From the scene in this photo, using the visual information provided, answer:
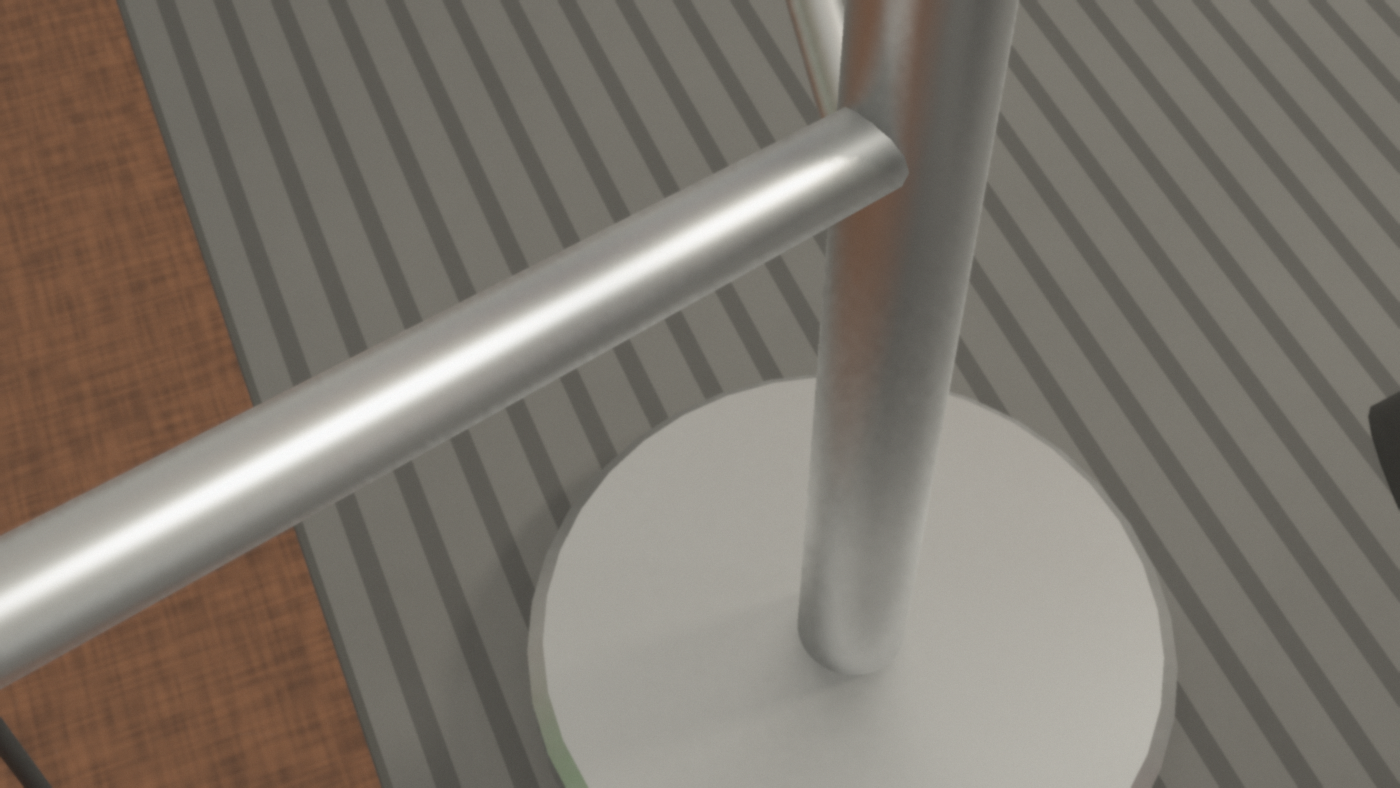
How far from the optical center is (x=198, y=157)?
41.4 cm

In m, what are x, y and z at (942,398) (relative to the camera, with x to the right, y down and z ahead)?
(0.035, 0.001, 0.260)

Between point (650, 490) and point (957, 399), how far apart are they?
0.063 metres

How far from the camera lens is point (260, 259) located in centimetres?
39.6

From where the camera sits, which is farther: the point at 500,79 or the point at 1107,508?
the point at 500,79

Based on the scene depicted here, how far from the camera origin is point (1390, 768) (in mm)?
326

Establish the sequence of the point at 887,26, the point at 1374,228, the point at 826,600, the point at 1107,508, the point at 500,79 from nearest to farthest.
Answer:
the point at 887,26 < the point at 826,600 < the point at 1107,508 < the point at 1374,228 < the point at 500,79

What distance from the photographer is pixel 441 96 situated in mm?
424

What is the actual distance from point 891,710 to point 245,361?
15.5 centimetres

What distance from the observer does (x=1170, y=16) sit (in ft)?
1.437

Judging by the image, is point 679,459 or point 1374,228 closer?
point 679,459

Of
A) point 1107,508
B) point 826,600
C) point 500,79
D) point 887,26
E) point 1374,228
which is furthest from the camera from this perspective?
point 500,79

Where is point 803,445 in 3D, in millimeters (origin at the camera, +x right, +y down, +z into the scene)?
(20, 10, 350)

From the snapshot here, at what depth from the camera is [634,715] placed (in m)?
0.318

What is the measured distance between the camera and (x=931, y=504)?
0.342 metres

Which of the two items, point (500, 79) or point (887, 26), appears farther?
point (500, 79)

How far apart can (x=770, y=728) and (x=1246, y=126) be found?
192 mm

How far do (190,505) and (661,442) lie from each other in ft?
0.636

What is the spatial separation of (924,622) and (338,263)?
15.3 cm

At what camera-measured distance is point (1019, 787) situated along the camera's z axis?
30.9 centimetres

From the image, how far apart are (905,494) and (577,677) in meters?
0.078

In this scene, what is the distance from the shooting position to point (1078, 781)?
31.0cm

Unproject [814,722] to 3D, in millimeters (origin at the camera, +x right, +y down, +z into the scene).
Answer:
(20, 57, 317)
